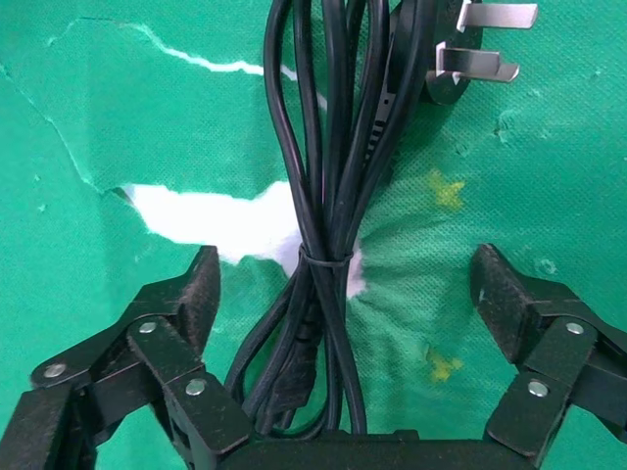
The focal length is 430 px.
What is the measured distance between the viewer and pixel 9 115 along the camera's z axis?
195 mm

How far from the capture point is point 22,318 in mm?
217

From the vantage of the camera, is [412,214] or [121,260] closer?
[412,214]

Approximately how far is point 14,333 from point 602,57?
0.285m

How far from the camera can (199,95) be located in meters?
0.171

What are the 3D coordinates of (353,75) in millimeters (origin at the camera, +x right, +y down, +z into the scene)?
(12, -48, 129)

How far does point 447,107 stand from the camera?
0.493 ft

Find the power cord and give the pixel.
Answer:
(329, 196)

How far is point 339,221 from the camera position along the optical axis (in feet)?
0.450

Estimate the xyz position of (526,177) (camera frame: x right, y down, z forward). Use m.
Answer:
(0.076, -0.020, 0.150)

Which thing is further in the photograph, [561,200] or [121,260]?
[121,260]

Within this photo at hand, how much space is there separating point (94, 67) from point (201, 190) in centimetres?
6.9

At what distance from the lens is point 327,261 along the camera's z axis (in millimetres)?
141

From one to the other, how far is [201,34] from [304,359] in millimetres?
132

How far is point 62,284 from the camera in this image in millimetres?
207

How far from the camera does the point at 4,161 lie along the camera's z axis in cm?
20.1

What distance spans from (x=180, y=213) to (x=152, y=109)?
45 millimetres

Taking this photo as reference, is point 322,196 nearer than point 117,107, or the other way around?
point 322,196
